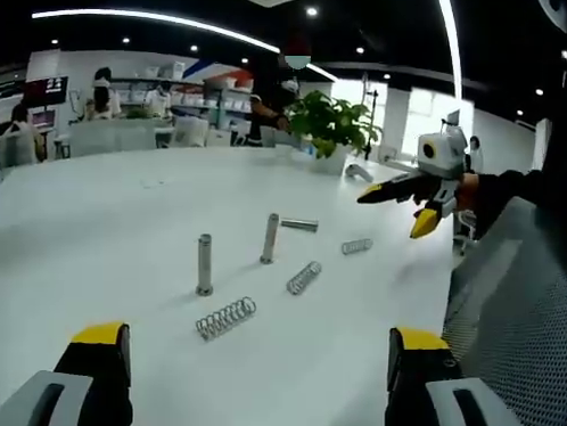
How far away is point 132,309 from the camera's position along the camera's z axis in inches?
6.48

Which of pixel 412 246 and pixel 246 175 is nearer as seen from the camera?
pixel 412 246

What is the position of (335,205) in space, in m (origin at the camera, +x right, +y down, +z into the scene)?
(0.119, -0.017, 0.545)

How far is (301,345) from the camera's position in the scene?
17.0 centimetres

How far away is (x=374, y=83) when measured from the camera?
14.048 ft

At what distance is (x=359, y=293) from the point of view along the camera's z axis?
0.247 metres

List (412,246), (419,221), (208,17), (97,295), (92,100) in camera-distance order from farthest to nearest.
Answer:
(208,17) → (92,100) → (412,246) → (419,221) → (97,295)

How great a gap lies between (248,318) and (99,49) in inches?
189.15

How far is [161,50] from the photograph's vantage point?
3277 mm

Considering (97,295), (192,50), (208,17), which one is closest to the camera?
(97,295)

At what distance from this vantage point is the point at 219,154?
3.450 ft

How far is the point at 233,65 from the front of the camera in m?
4.111

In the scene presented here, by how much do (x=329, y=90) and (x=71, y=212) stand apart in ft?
18.315

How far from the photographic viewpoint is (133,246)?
25.3 cm

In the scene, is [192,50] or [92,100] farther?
[192,50]

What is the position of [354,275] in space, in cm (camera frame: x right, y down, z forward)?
(8.9, 7.6, 28.2)

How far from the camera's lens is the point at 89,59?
94.66 inches

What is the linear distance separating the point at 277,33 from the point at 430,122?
3.267 m

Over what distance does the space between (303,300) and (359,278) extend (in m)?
0.089

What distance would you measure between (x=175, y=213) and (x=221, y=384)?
0.299 m

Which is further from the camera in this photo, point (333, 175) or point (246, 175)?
point (333, 175)

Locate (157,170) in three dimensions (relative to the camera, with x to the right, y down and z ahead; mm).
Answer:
(-365, -127, 627)

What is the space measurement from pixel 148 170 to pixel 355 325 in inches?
26.20
